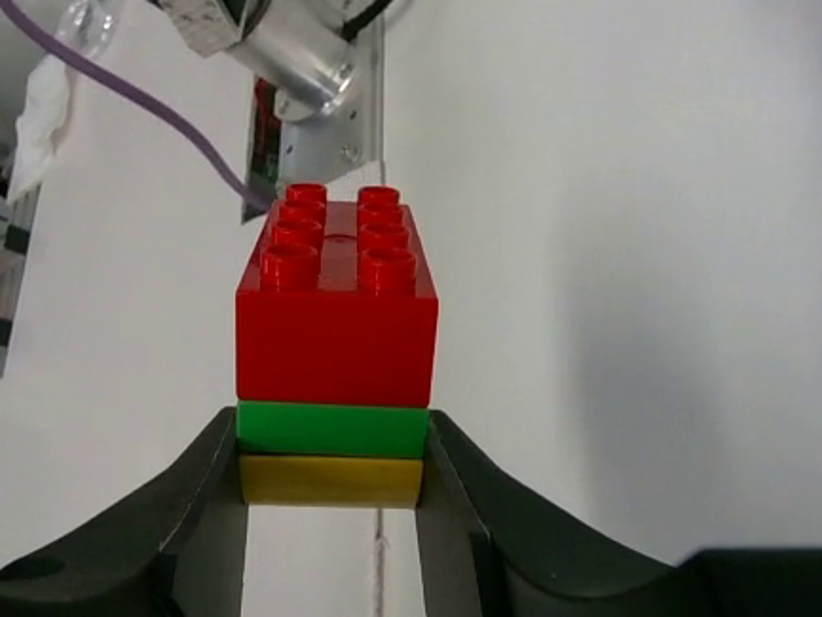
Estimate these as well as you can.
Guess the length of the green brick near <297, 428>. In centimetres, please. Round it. 3
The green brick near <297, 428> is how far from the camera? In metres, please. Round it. 0.12
